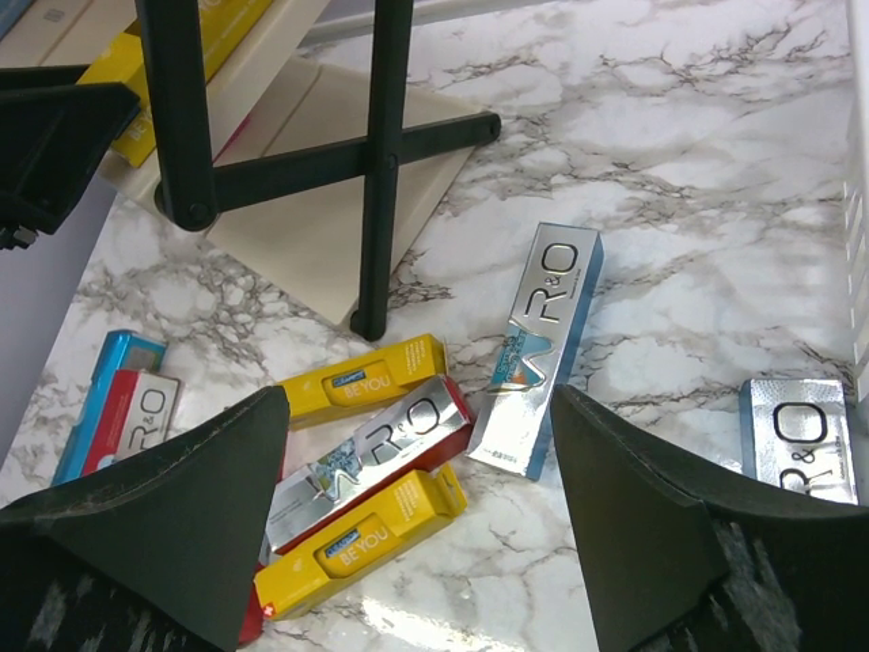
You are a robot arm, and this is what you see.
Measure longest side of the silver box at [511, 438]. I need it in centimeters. 18.4 cm
